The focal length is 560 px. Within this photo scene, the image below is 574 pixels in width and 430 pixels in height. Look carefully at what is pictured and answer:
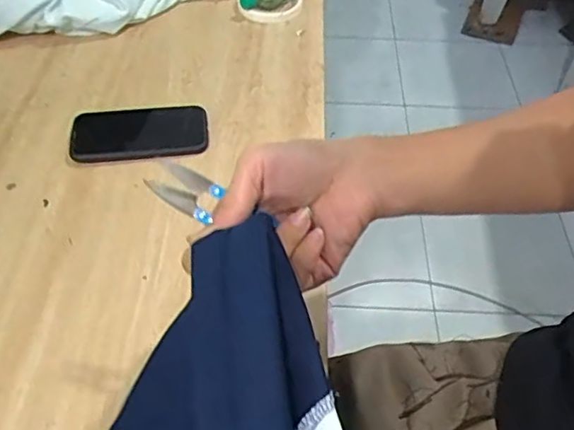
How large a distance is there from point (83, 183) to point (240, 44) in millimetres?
312

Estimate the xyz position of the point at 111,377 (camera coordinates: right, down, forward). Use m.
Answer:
(-0.148, 0.137, 0.474)

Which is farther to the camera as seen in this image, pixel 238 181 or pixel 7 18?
pixel 7 18

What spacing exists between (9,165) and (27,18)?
0.830 ft

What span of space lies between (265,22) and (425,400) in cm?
58.3

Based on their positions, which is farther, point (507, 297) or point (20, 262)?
point (507, 297)

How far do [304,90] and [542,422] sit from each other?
47.9 centimetres

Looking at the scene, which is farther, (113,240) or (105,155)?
(105,155)

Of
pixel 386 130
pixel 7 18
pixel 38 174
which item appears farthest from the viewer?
pixel 386 130

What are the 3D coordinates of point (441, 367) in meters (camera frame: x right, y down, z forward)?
(0.136, 0.135, 0.499)

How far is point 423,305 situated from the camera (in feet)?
4.839

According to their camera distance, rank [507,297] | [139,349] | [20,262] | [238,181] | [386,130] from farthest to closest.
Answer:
[386,130] > [507,297] > [20,262] > [139,349] > [238,181]

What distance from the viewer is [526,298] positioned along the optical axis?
4.748ft

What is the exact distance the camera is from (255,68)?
2.446ft

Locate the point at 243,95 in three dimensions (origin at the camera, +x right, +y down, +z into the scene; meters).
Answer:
(-0.056, -0.152, 0.716)

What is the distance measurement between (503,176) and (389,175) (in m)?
0.087

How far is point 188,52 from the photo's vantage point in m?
0.756

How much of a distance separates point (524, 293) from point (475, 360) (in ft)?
3.407

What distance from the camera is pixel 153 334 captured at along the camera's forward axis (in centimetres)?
49.9

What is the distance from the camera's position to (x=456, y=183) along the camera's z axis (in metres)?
0.403

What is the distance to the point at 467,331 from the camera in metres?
1.448

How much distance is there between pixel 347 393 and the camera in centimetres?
48.2

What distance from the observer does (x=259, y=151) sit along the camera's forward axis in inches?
14.40
